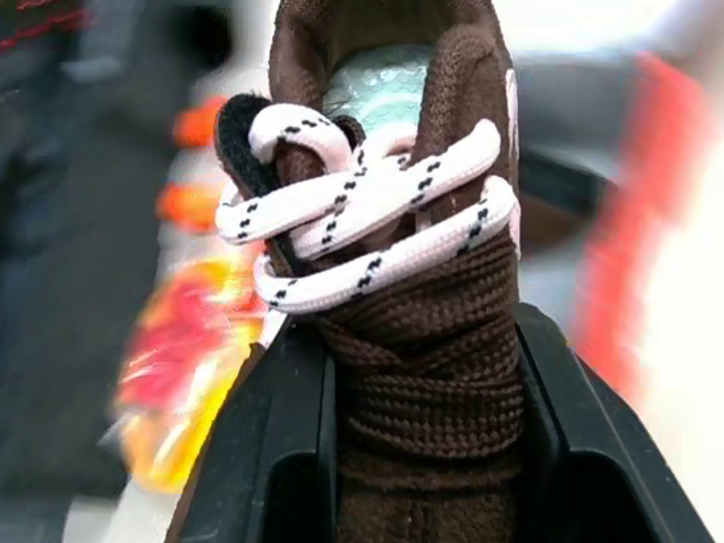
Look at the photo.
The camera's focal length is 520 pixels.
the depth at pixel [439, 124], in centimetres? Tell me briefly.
Looking through the camera, pixel [439, 124] is about 7 cm away.
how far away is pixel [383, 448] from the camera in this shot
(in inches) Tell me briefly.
In this image, the depth of pixel [383, 448] is roughly 3 in.
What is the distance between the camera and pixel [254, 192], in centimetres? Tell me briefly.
Pixel [254, 192] has a depth from the camera of 7 cm.
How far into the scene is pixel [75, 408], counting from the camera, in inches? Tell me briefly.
The distance between the lens and pixel [75, 408] is 16 in.
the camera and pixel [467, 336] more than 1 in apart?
yes
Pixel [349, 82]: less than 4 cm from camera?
no
